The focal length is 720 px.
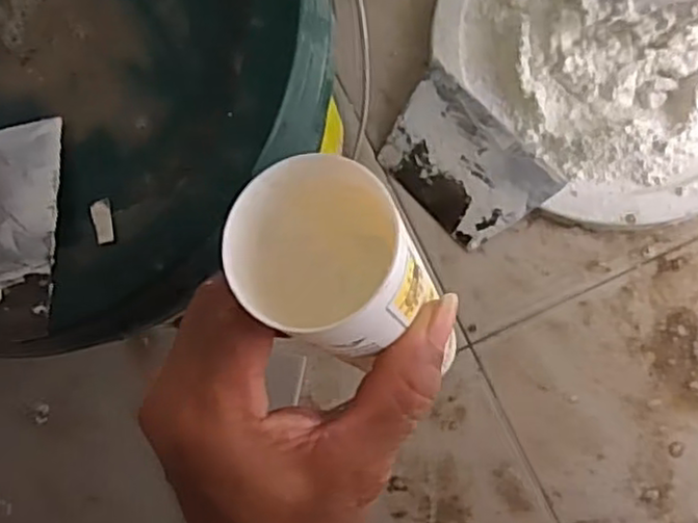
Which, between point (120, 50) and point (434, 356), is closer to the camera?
point (434, 356)

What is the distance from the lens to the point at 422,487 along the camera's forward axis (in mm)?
613

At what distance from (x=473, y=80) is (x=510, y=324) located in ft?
0.69

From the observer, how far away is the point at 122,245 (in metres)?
0.33

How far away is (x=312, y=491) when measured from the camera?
0.23m

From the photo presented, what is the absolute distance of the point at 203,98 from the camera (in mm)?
318

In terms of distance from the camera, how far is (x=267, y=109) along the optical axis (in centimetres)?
30.6

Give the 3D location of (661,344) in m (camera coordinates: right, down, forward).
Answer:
(0.256, 0.069, 0.600)

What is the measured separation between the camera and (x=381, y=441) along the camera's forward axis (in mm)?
229

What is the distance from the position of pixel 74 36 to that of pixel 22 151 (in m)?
0.06

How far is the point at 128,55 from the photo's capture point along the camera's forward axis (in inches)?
13.08

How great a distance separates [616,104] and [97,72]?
0.43 metres

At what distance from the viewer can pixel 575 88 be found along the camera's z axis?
1.973 ft

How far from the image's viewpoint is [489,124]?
0.60 meters

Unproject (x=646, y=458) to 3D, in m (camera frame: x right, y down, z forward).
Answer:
(0.244, 0.162, 0.597)

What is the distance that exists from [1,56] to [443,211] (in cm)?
38.0

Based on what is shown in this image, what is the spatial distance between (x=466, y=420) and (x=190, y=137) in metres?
0.39

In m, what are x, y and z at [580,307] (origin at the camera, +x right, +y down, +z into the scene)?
(0.193, 0.039, 0.608)

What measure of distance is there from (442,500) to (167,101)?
431 mm
